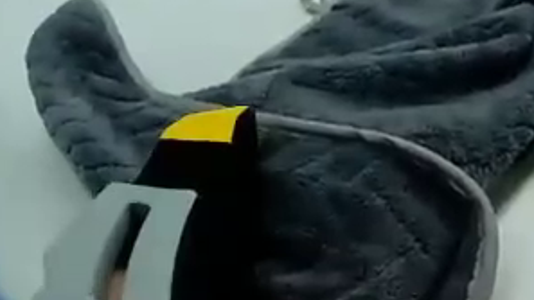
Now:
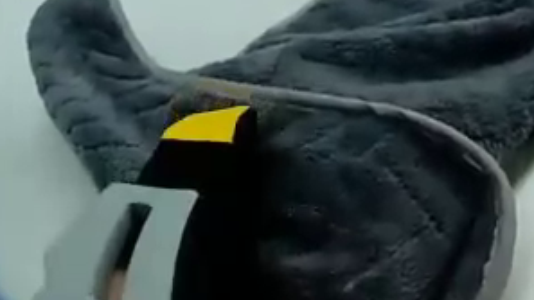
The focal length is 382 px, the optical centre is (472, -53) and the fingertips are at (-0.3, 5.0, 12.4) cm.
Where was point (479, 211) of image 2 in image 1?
[463, 234]
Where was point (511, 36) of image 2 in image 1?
[499, 62]
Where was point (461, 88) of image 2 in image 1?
[448, 114]
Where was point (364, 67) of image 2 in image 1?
[354, 93]
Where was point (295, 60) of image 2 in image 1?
[287, 86]
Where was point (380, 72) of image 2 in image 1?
[369, 98]
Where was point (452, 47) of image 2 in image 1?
[440, 74]
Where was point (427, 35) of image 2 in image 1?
[415, 62]
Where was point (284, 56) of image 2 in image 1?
[276, 82]
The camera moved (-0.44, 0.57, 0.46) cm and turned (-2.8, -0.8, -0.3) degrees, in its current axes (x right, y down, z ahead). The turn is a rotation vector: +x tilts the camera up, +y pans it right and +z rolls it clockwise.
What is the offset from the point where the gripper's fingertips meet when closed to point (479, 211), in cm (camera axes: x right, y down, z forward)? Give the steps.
In image 1: (463, 234)
Lens distortion: too large to triangulate
Depth ~ 10.2 cm
Right of the camera ~ 0.2 cm
Down from the camera ~ 8.5 cm
Offset = (right, down, depth) - fingertips = (0.2, 8.5, 10.2) - (-0.3, 5.0, 12.4) = (0.5, 3.5, -2.2) cm
Between the fingers? no
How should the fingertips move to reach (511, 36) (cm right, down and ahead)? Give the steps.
In image 1: (499, 62)
Lens distortion: small
Corrected for the turn = (499, 62) rotated by (2.8, 0.8, 0.3) degrees = (503, 42)
Parallax in x = 503 - 511 = -8 px, too small to triangulate
Depth ~ 22.5 cm
Right of the camera ~ 2.4 cm
Down from the camera ~ 5.4 cm
Offset = (right, down, depth) - fingertips = (2.4, 5.4, 22.5) - (-0.3, 5.0, 12.4) = (2.7, 0.4, 10.1) cm
Between the fingers? no
